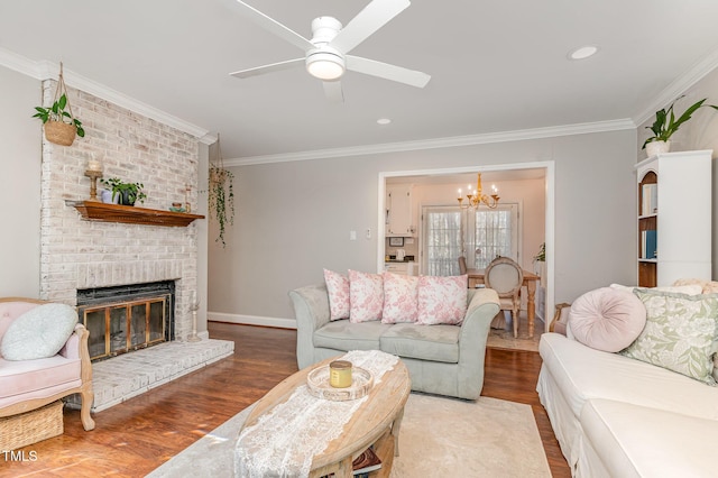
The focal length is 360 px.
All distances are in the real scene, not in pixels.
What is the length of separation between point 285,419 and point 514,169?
12.7 feet

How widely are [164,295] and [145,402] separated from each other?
57.3 inches

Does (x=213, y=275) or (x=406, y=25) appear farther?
(x=213, y=275)

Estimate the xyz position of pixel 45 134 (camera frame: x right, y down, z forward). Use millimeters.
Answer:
(-2370, -793, 2711)

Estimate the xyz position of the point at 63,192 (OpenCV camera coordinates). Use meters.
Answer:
(-2.38, -0.37, 2.88)

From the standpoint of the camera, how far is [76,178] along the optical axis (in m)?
2.98

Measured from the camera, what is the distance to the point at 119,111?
334cm

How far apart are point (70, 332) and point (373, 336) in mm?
2072

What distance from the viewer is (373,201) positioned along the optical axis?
4.79 m

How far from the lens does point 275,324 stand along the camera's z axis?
5.23 m

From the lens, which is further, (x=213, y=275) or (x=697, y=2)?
(x=213, y=275)

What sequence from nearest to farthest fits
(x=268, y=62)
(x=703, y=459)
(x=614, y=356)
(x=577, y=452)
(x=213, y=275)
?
(x=703, y=459) → (x=577, y=452) → (x=614, y=356) → (x=268, y=62) → (x=213, y=275)

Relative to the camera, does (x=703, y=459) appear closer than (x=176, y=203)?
Yes

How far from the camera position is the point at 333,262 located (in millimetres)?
4980

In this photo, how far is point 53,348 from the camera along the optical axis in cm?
222

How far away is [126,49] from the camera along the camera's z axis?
248 centimetres

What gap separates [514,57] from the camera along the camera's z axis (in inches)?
99.1

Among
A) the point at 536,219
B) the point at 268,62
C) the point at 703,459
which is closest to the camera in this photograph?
the point at 703,459

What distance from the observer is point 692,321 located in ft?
6.11

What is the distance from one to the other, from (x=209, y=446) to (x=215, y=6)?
2.48 meters

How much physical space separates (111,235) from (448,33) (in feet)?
10.6

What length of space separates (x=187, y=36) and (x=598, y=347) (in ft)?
10.5

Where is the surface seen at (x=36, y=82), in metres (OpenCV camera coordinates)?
(-2.50, -1.21, 2.78)
